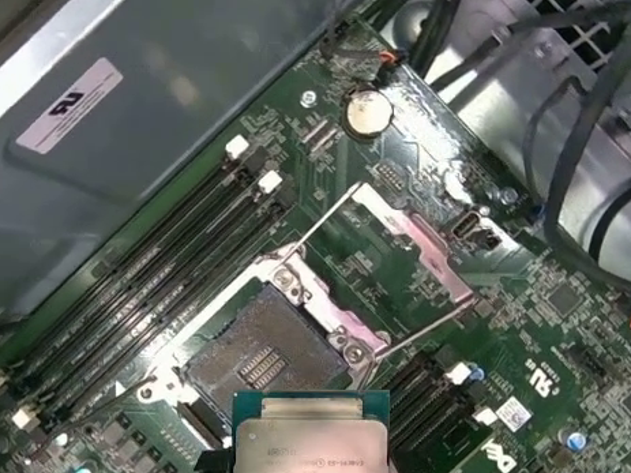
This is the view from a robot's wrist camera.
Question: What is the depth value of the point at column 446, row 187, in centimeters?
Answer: 25.4 cm

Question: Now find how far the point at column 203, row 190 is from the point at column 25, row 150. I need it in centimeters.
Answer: 11.1 cm

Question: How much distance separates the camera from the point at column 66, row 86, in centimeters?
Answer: 12.7 cm

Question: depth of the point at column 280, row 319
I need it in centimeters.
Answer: 24.3 cm

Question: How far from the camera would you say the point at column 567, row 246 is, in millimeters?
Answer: 243 mm

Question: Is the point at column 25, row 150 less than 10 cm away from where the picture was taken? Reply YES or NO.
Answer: NO

